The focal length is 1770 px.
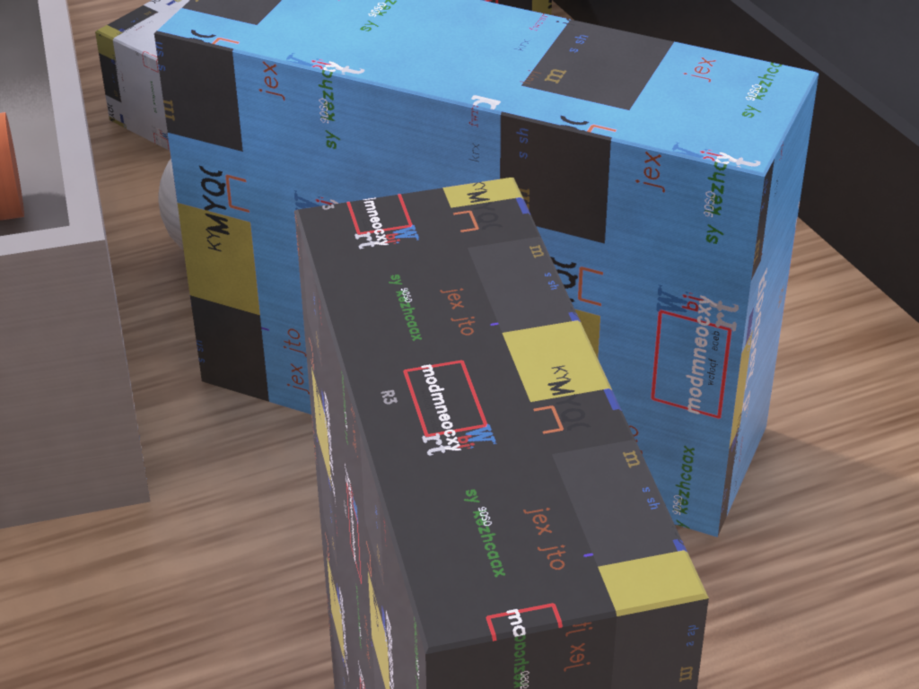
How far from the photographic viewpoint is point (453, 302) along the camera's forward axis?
41.0 cm

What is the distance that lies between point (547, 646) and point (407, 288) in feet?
0.35

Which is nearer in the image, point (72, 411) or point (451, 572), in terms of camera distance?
point (451, 572)

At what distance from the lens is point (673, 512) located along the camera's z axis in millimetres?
628

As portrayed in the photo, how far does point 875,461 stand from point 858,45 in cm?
29.2

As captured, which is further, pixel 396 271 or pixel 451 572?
pixel 396 271

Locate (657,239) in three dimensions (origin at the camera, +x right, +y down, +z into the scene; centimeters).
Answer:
(6.2, -3.3, 55.5)

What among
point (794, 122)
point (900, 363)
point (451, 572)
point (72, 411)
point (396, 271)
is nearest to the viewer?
point (451, 572)

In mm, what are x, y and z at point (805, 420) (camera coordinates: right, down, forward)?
(132, 29, 673)

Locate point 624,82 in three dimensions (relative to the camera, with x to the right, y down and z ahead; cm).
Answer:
(5.2, -8.3, 56.2)

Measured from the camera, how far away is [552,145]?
1.803 ft

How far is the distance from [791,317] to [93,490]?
287mm

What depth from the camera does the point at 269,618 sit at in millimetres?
601

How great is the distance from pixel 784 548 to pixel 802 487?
0.03 m

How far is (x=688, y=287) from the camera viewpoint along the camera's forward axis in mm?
562

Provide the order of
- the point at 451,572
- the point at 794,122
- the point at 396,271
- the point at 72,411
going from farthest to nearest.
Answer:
the point at 72,411 > the point at 794,122 > the point at 396,271 > the point at 451,572

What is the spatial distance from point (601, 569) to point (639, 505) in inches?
0.76

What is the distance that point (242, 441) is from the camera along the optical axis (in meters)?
0.67

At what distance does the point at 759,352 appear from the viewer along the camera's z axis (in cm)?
60.5

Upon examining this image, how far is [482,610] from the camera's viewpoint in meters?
0.34

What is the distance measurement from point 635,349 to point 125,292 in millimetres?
247

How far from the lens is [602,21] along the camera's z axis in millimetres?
872

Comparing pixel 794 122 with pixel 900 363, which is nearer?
pixel 794 122
